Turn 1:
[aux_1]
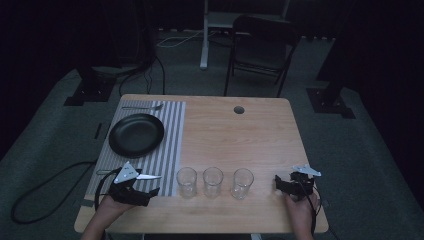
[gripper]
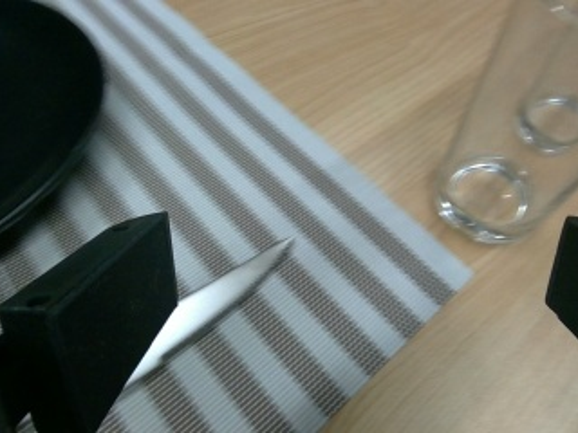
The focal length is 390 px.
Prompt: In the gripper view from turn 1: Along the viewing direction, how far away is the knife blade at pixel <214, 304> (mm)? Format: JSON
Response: {"value_mm": 169}

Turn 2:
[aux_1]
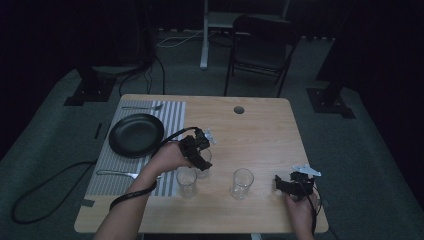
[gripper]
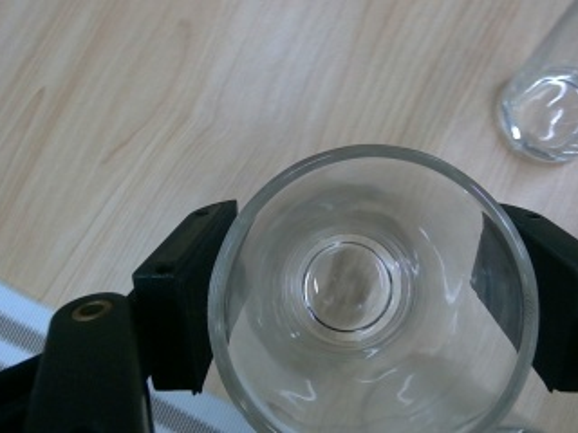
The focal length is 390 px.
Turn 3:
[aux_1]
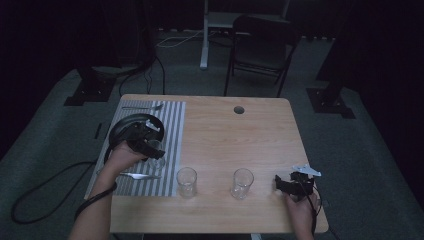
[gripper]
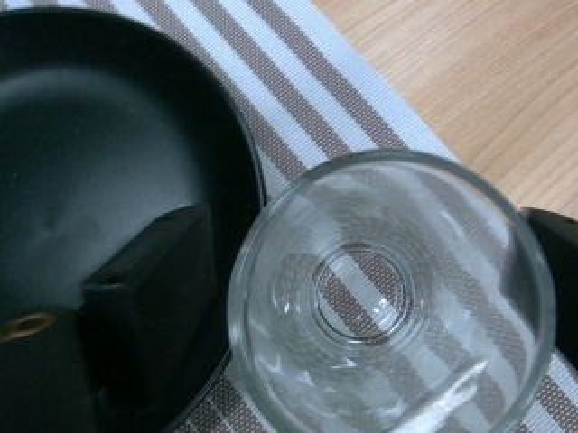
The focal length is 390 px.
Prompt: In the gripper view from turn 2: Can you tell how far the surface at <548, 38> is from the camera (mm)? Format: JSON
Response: {"value_mm": 207}

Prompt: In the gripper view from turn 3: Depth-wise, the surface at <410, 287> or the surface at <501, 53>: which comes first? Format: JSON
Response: {"value": "surface at <410, 287>"}

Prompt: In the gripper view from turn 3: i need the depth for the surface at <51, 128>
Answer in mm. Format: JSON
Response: {"value_mm": 205}

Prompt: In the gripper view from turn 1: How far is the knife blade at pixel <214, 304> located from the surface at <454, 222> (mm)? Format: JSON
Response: {"value_mm": 120}

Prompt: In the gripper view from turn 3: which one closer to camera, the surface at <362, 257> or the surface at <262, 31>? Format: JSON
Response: {"value": "surface at <362, 257>"}

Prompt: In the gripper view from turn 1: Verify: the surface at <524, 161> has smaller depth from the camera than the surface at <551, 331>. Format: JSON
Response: {"value": true}

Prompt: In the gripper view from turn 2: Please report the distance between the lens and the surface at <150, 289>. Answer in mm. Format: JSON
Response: {"value_mm": 73}

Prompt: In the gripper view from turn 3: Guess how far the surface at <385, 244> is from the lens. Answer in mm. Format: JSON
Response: {"value_mm": 172}

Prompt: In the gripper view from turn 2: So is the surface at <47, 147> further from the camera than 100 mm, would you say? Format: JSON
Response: {"value": true}

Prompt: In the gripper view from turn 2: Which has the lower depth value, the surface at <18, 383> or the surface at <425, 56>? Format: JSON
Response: {"value": "surface at <18, 383>"}

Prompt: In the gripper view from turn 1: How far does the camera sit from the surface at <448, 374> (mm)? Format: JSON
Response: {"value_mm": 156}

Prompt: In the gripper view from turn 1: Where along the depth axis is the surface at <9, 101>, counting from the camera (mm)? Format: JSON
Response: {"value_mm": 230}

